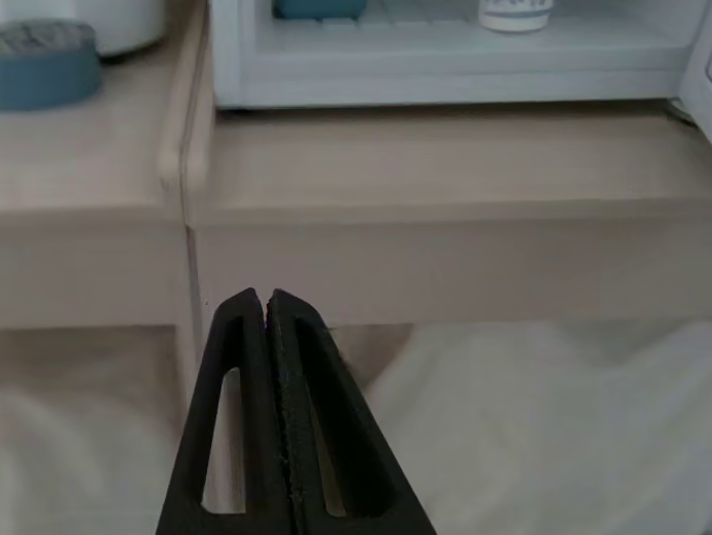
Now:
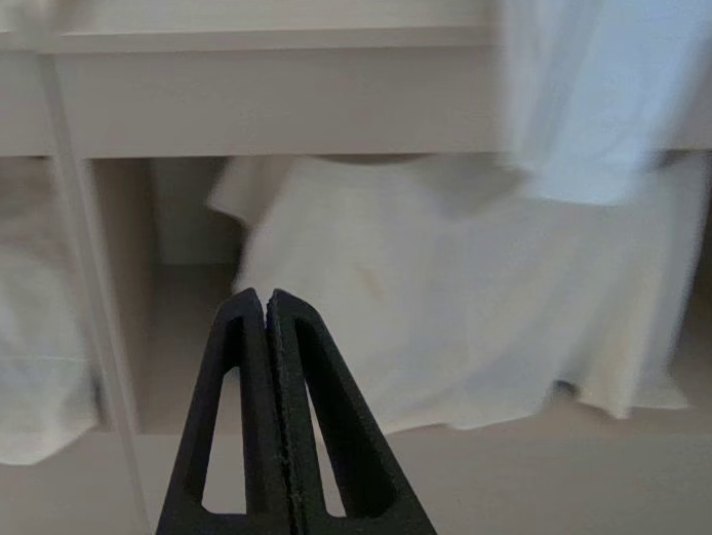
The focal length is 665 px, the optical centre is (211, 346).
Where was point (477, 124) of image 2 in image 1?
[667, 290]
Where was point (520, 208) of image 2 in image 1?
[672, 354]
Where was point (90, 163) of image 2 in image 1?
hidden
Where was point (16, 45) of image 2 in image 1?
[159, 217]
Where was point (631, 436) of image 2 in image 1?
out of view
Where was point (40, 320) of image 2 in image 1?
[127, 472]
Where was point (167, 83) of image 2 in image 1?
[323, 253]
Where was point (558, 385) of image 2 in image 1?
out of view
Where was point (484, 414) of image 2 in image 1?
out of view
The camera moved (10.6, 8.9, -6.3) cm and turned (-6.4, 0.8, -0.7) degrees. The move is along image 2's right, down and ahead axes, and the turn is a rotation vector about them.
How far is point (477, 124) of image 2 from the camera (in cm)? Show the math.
Same point in image 1: (667, 290)
Lens distortion: small
Corrected for the turn = (667, 290) rotated by (6.4, -0.8, 0.7) degrees = (661, 221)
Shift in x = 661 - 477 = 184 px
Pixels from centre = 661 - 211 = 450 px
Depth = (focal length × move right - pixels from centre × move ahead) / shift = (665 × 10.6 - 450 × (-6.3)) / 184 = (7049 - (-2835)) / 184 = 9884 / 184 = 53.7 cm
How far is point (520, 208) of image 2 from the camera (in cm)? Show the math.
Same point in image 1: (672, 354)
Lens distortion: small
Corrected for the turn = (672, 354) rotated by (6.4, -0.8, 0.7) degrees = (661, 285)
Shift in x = 661 - 520 = 141 px
Pixels from centre = 661 - 211 = 450 px
Depth = (focal length × move right - pixels from centre × move ahead) / shift = (665 × 10.6 - 450 × (-6.3)) / 141 = (7049 - (-2835)) / 141 = 9884 / 141 = 70.1 cm
